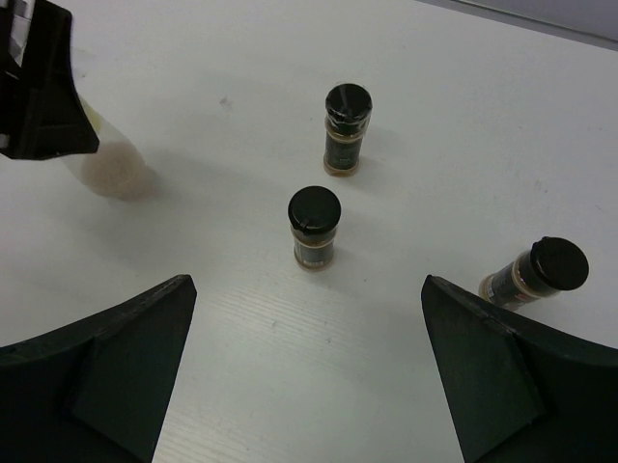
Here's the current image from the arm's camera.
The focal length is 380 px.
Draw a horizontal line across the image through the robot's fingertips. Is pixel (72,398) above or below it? below
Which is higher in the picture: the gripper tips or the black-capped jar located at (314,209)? the black-capped jar located at (314,209)
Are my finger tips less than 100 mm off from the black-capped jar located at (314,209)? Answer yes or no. no
